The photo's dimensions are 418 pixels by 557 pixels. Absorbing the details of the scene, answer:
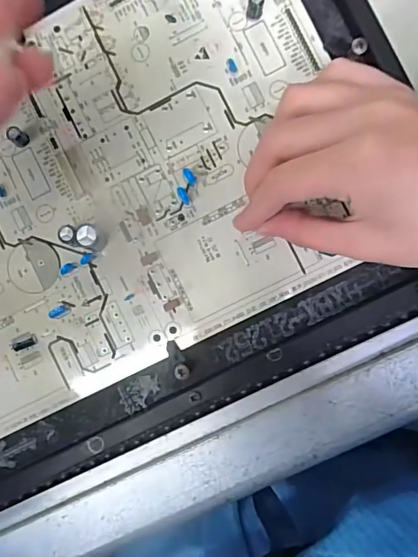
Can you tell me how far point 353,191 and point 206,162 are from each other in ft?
0.31

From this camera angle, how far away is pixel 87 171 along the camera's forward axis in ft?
0.84

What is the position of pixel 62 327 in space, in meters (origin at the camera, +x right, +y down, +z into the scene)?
(-0.082, 0.028, 0.251)

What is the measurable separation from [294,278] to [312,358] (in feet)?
0.15

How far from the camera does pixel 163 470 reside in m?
0.24

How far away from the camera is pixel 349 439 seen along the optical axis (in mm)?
239

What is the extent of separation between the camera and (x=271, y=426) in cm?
23.8

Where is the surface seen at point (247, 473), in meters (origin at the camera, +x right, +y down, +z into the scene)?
(0.020, 0.101, 0.237)

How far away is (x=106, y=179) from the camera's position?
0.838ft

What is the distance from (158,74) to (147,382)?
169 mm

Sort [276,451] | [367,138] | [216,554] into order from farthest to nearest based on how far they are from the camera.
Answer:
[216,554] > [276,451] > [367,138]

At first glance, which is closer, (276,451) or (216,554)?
(276,451)

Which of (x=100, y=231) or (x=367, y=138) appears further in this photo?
(x=100, y=231)

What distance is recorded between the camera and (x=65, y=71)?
257 mm

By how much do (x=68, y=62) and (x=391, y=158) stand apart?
0.595 feet

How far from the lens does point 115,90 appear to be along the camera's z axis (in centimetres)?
25.7

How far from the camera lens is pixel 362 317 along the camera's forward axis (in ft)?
0.83

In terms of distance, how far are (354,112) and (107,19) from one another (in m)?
0.15

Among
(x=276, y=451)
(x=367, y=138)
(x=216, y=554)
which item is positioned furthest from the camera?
(x=216, y=554)

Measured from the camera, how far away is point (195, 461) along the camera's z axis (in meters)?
0.24

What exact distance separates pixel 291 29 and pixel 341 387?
0.19m

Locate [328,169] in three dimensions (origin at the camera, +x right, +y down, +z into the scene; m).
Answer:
(0.047, -0.043, 0.193)
